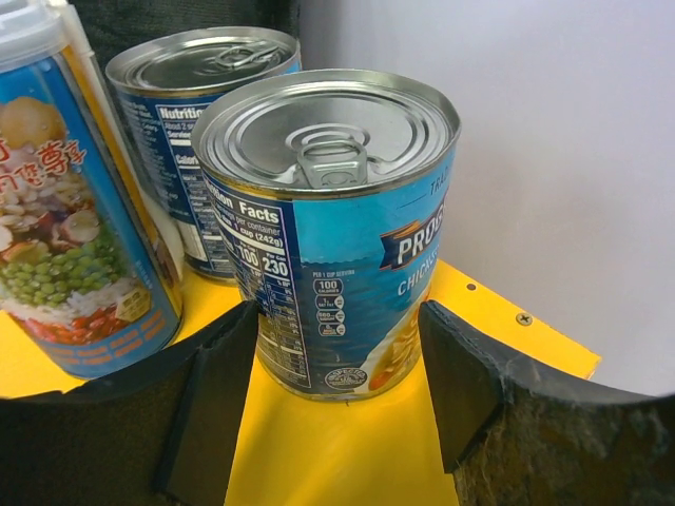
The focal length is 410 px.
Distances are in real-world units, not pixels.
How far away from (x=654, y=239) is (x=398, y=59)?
26.3cm

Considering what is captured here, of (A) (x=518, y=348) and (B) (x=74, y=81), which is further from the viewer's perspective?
(A) (x=518, y=348)

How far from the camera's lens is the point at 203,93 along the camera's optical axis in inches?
6.24

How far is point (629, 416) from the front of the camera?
4.4cm

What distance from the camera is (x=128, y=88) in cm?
16.2

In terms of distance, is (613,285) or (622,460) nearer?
(622,460)

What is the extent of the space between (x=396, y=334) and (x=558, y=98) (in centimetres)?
26.3

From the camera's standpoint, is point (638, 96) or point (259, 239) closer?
point (259, 239)

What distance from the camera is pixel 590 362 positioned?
191 mm

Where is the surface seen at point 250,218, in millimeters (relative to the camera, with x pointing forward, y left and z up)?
(111, 24, 11)

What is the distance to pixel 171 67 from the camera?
0.186 m

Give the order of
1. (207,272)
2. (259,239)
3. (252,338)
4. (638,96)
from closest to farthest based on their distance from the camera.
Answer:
(259,239) < (252,338) < (207,272) < (638,96)

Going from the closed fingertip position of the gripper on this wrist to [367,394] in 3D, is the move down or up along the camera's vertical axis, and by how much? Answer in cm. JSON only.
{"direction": "down", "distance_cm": 3.9}

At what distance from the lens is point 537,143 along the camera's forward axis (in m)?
0.339

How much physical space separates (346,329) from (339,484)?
6.3 cm

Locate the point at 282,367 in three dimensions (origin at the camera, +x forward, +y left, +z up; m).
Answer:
(0.163, 0.023, -0.043)

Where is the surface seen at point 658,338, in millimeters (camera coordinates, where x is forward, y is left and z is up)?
(365, -284, -73)

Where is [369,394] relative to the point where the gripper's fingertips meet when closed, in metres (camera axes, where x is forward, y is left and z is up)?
(0.025, -0.013, -0.039)

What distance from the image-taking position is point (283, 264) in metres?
0.119

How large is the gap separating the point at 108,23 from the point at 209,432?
0.993 feet

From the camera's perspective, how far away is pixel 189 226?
0.206 meters

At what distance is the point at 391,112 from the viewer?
0.132 meters

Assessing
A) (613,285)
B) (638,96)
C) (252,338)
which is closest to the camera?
(252,338)

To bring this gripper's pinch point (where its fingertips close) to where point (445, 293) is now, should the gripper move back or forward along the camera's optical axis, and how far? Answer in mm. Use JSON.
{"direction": "forward", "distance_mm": 74}

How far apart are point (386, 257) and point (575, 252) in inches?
12.54

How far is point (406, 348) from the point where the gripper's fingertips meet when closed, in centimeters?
3.6

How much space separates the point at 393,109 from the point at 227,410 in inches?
4.10
